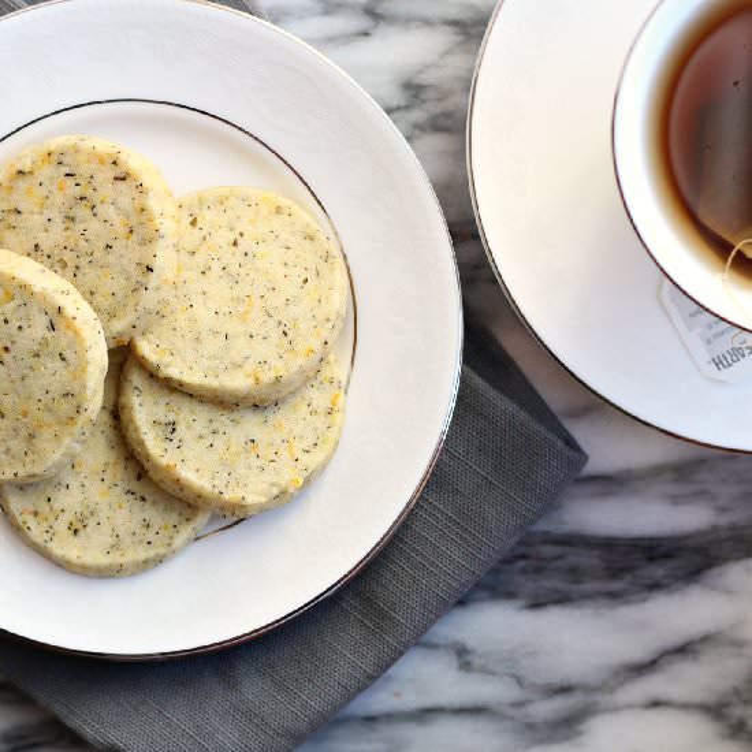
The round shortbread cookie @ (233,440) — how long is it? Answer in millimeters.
around 52 millimeters
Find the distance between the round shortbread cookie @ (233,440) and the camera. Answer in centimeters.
It's 39.1 centimeters away.
